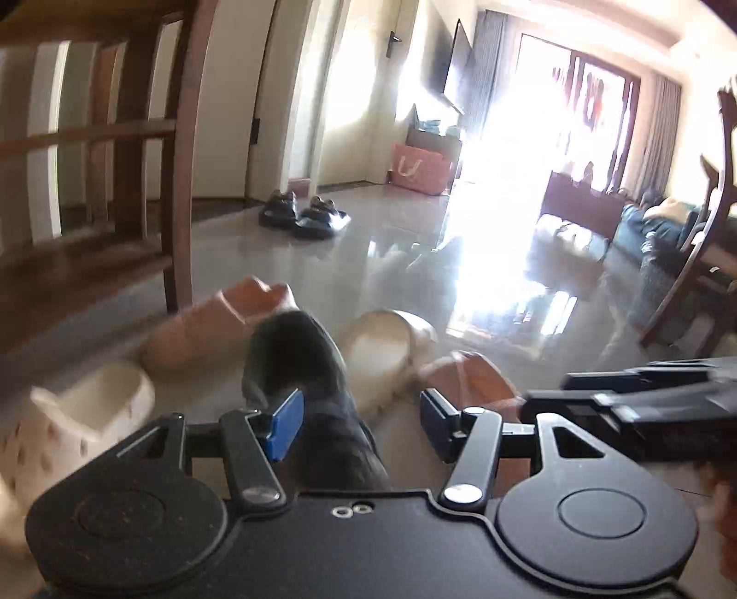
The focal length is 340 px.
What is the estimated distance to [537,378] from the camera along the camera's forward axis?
496mm

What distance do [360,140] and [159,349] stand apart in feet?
5.938

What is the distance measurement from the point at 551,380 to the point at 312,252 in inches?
22.76

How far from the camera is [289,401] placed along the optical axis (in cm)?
11.3

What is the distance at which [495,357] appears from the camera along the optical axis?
0.528 metres

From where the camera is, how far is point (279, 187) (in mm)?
1156

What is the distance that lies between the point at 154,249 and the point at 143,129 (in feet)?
0.598

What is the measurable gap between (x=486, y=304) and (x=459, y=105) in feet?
10.090

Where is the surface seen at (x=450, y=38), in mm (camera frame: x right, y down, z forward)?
(707, -2260, 2129)

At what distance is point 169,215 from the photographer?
395mm

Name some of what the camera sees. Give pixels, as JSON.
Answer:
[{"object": "sneaker", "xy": [304, 368]}]

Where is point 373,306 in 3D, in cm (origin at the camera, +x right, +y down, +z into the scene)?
(1.4, -0.7, 60.7)

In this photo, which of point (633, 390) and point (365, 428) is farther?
point (365, 428)

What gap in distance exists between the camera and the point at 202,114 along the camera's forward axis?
3.207ft

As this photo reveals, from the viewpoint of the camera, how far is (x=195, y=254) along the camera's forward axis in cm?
67.5

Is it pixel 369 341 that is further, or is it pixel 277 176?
pixel 277 176

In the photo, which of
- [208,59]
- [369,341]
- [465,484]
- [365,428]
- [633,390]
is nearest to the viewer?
[465,484]

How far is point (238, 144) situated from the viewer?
3.533ft
